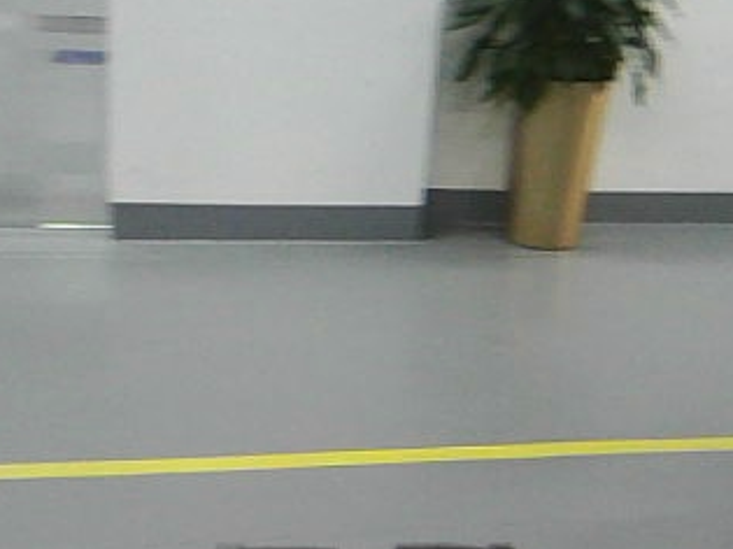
Going by depth from the camera, is the point at (x=396, y=508) the nearer one relative to the point at (x=606, y=77)? (Y/N)
Answer: Y
Going by depth from the camera, is the point at (x=403, y=331) the nearer one relative to the point at (x=333, y=445)? (Y/N)
Answer: N
Going by depth from the camera, is the point at (x=510, y=212) the nearer one relative to the point at (x=652, y=329)? (Y/N)
Answer: N
Looking at this photo, what's the depth of the point at (x=233, y=103)?
Answer: About 338 cm
How much is the distance from the point at (x=510, y=212) to the point at (x=403, y=331)?
Answer: About 101 cm
